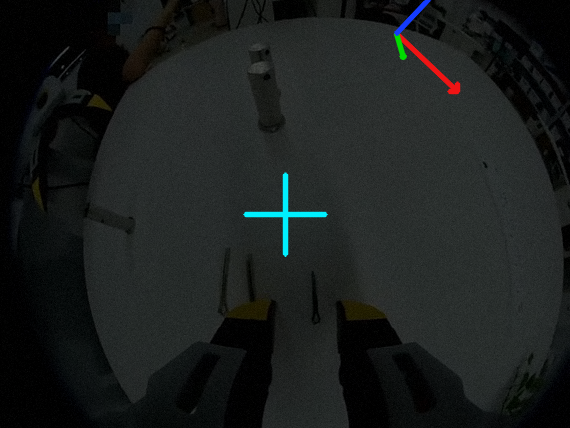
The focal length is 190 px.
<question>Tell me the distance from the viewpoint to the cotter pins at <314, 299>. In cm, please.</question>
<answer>12.2 centimeters.</answer>
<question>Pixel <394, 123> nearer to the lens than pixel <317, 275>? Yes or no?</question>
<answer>No.</answer>
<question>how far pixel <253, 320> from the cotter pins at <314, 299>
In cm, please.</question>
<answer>5.1 centimeters.</answer>
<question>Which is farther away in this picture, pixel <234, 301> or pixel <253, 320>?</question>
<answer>Pixel <234, 301>.</answer>
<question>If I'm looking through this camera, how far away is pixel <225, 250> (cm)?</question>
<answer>13.3 centimeters.</answer>
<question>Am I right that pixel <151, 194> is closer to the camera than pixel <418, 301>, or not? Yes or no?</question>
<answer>No.</answer>
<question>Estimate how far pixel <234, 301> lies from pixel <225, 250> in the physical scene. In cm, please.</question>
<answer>3.9 centimeters.</answer>
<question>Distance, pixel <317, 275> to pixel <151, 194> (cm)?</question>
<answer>17.3 centimeters.</answer>
